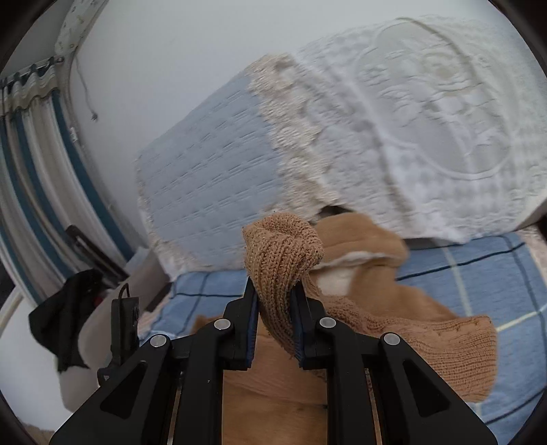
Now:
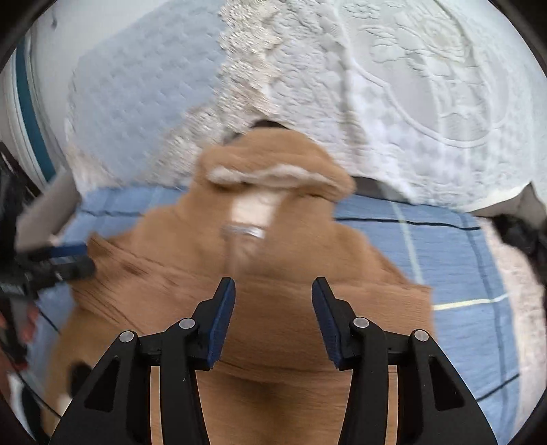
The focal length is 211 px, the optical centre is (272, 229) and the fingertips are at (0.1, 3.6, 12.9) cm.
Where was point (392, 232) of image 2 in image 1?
[445, 278]
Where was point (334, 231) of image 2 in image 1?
[396, 293]
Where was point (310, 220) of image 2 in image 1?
[377, 288]
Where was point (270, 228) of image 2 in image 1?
[348, 297]
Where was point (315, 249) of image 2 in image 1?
[381, 312]
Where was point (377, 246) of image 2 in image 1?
[433, 294]
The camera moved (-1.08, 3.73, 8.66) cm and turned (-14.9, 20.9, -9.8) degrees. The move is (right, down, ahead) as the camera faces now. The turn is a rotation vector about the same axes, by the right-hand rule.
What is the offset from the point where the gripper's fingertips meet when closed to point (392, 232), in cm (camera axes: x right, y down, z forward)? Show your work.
In image 1: (445, 278)
Lens distortion: too large to triangulate
Depth by eye: about 29.3 cm
Right of the camera: about 18.7 cm
Down from the camera: about 0.4 cm
Offset = (right, down, depth) - fingertips = (18.7, 0.4, 29.3) - (0.1, 3.6, 12.9) = (18.6, -3.2, 16.4) cm
Is that point where the fingertips would close? no
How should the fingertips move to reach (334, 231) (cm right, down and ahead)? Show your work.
In image 1: (396, 293)
Lens distortion: too large to triangulate
Depth by eye: about 22.9 cm
Right of the camera: about 6.9 cm
Down from the camera: about 0.2 cm
Offset = (right, down, depth) - fingertips = (6.9, 0.2, 22.9) - (0.1, 3.6, 12.9) = (6.8, -3.4, 10.0) cm
Is that point where the fingertips would close? no
